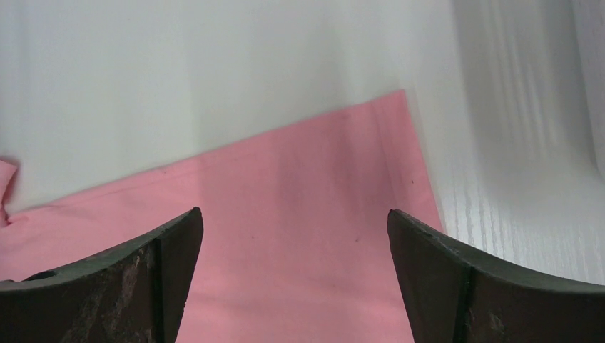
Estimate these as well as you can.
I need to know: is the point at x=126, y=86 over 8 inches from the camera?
yes

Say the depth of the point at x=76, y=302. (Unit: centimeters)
approx. 6.4 centimeters

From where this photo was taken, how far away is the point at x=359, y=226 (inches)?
approx. 8.4 inches

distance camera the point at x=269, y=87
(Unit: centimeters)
approx. 23.5 centimeters

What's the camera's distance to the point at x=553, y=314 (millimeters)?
approx. 53 millimeters

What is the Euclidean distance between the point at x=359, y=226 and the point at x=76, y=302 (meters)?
approx. 0.172 meters

